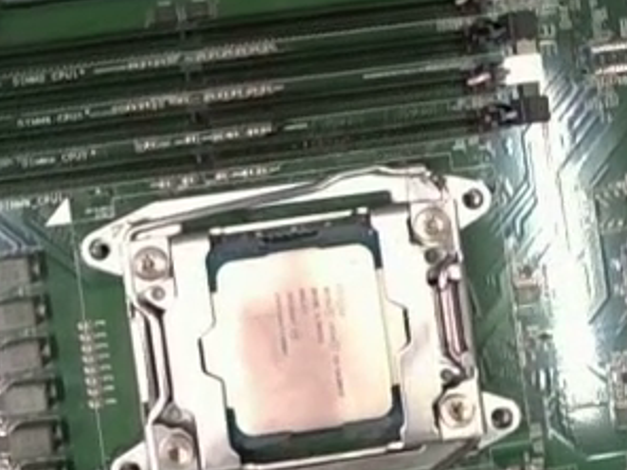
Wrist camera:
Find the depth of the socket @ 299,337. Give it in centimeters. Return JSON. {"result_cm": 20.7}
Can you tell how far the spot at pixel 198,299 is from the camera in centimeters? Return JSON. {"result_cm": 20.6}
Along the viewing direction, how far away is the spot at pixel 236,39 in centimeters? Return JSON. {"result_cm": 20.9}
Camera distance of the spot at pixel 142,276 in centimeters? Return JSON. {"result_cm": 20.4}
